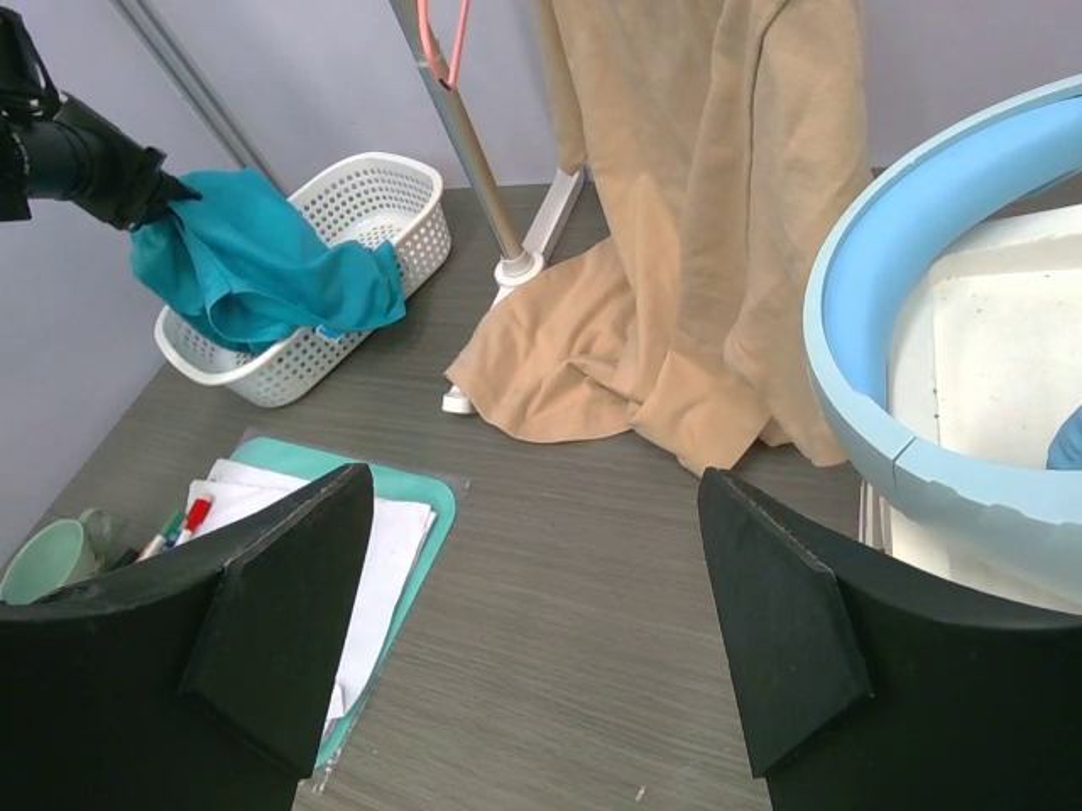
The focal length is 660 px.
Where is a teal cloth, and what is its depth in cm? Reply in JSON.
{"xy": [239, 262], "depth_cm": 61.6}
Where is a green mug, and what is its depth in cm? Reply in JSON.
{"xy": [61, 556], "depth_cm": 63.8}
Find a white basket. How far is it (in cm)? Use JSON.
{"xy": [374, 198], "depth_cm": 88.3}
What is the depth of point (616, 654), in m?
0.459
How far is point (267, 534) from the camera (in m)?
0.101
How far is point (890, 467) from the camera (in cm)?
17.3
